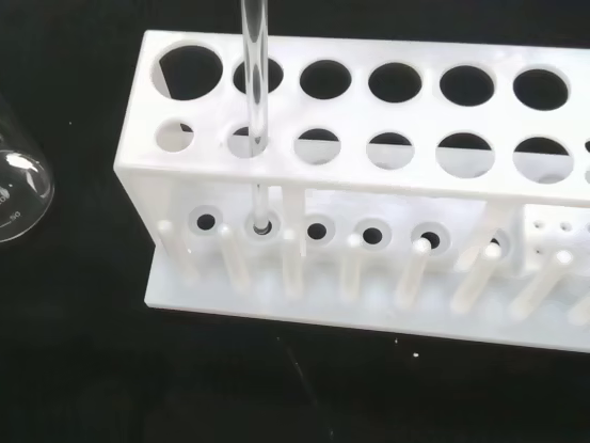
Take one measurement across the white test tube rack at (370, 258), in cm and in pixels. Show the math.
Real size ≈ 13.1 cm
Edges: (349, 326), (362, 41)
Size in the image = √((362 - 349)² + (326 - 41)²) = 285 px
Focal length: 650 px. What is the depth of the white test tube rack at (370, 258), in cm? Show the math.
Distance = focal length × real size / size in the image = 650 × 13.1 / 285 = 29.9 cm
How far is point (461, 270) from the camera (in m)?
0.314
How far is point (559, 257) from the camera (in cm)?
25.5
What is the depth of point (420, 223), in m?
0.332
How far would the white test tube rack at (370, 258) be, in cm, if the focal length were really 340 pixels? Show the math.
Distance = focal length × real size / size in the image = 340 × 13.1 / 285 = 15.6 cm
